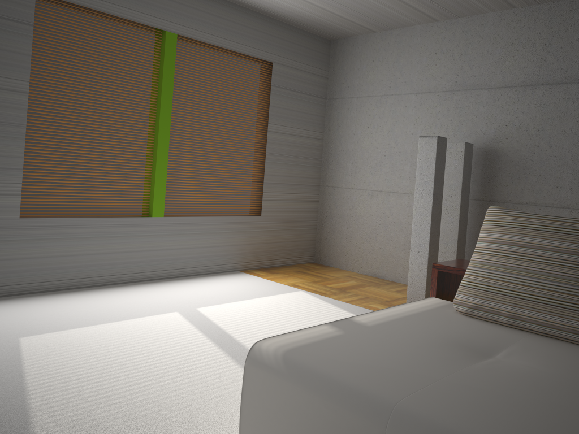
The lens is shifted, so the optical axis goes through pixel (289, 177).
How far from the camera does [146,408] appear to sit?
2.48m

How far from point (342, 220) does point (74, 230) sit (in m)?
3.43

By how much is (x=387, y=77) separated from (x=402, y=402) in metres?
5.23

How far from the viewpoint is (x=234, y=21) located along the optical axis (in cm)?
580

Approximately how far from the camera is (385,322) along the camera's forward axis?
2464 mm

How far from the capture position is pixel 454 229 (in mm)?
5249

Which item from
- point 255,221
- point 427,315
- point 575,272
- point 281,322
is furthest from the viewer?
point 255,221

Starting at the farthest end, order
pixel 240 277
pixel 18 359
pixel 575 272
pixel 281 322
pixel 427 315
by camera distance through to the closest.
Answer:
pixel 240 277 > pixel 281 322 > pixel 18 359 > pixel 427 315 > pixel 575 272

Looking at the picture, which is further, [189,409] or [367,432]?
[189,409]

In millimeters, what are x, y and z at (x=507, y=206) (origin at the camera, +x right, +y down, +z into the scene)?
(2280, 309, 5227)

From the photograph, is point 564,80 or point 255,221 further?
point 255,221

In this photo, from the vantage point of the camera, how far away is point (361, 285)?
5.78 m

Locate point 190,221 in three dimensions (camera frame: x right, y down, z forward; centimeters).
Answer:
(-109, 49, 552)

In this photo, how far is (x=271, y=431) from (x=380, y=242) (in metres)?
4.57

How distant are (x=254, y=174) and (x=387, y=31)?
250cm

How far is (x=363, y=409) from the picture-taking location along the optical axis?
1.62 m

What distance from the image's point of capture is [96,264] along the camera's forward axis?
4.77 meters

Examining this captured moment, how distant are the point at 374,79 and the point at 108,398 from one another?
5027 mm

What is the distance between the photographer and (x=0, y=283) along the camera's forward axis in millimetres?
4185

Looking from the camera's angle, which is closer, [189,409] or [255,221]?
[189,409]

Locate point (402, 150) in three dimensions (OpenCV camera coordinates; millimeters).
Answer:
(1392, -325, 6137)

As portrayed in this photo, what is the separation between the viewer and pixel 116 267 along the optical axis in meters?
4.92

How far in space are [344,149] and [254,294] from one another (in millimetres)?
2609
